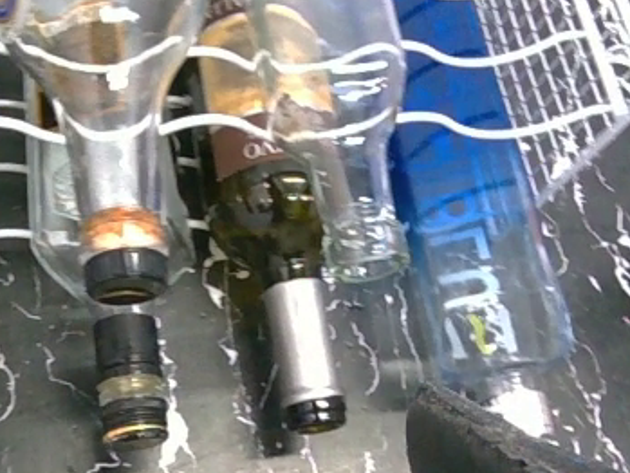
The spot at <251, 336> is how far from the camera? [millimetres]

about 413 millimetres

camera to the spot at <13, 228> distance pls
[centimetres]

about 40.1 centimetres

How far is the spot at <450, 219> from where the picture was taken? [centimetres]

about 40.1 centimetres

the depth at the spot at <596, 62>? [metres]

about 0.384 metres

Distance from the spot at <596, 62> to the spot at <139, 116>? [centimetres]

about 21.7 centimetres

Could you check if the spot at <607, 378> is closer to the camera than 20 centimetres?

no

